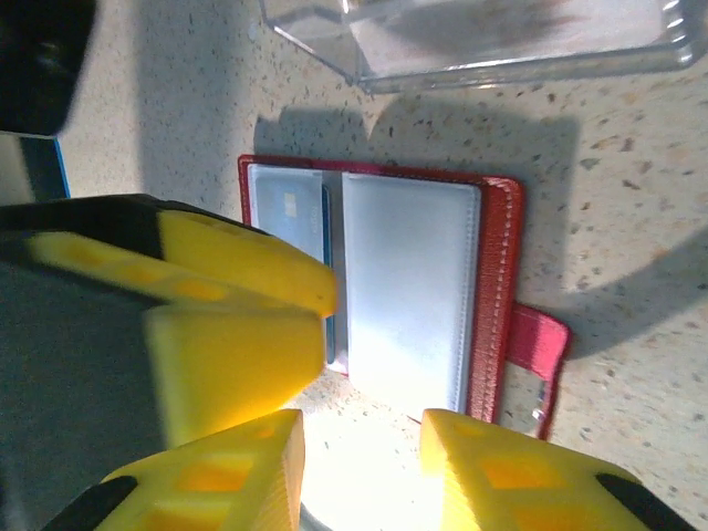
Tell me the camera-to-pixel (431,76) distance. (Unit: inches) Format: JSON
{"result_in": 5.7}
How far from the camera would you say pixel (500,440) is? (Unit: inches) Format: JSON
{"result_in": 2.9}
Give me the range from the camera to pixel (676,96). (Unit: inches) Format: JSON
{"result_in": 4.0}
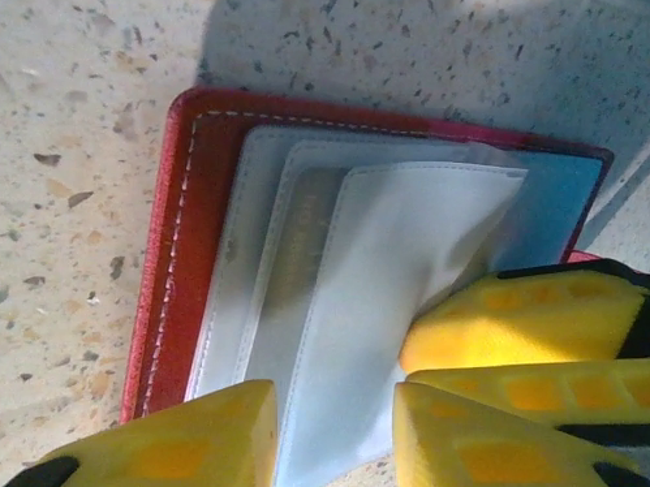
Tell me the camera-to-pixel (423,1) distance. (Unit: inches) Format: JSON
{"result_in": 3.8}
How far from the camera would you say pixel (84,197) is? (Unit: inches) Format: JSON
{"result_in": 3.0}
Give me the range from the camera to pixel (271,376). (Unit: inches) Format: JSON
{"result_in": 4.4}
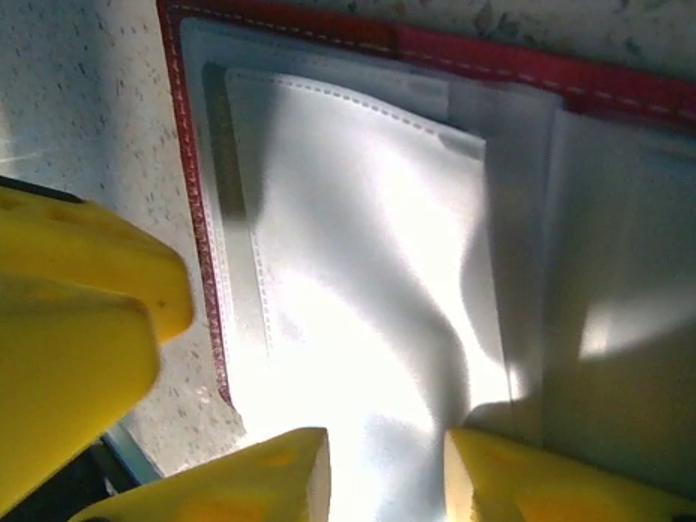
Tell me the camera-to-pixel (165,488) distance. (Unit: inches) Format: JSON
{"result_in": 2.9}
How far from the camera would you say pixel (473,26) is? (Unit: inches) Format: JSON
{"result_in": 2.7}
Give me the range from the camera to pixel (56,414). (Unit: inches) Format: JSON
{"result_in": 3.2}
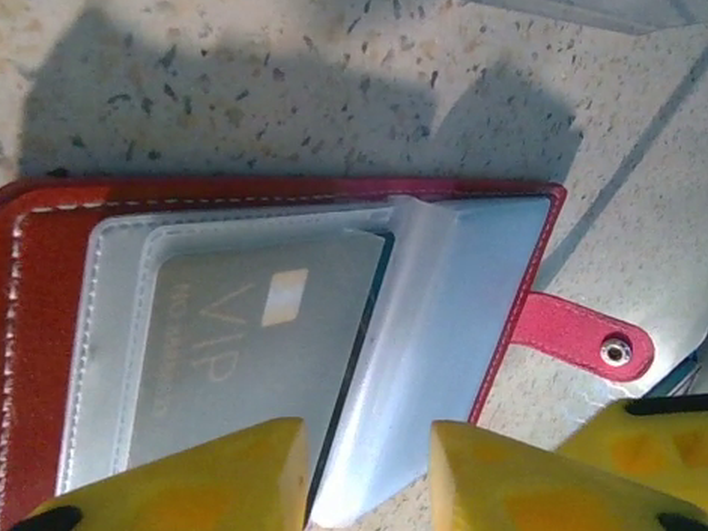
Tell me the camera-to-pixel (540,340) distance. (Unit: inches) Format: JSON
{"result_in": 7.8}
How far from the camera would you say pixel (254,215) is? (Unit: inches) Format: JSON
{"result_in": 3.7}
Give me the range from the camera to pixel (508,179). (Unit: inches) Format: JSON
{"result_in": 6.5}
